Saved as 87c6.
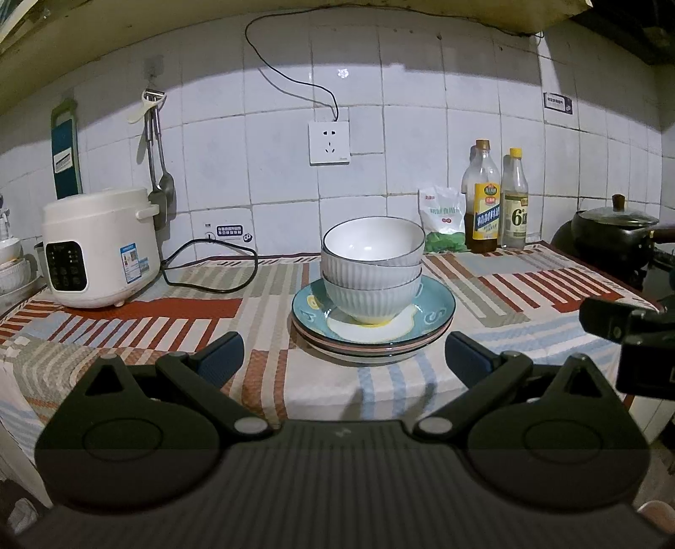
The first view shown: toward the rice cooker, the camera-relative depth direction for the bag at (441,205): closer
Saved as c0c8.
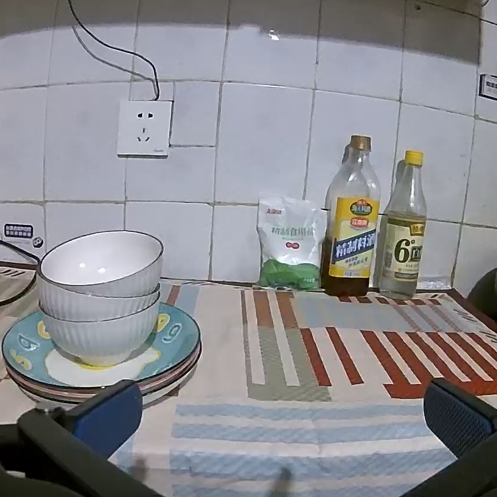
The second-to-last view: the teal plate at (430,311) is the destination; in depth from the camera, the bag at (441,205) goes closer
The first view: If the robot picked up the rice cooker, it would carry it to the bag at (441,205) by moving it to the right in the frame.
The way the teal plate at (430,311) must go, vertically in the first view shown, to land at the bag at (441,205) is up.
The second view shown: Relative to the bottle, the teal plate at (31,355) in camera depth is closer.
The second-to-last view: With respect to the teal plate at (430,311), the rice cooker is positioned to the left in the frame.
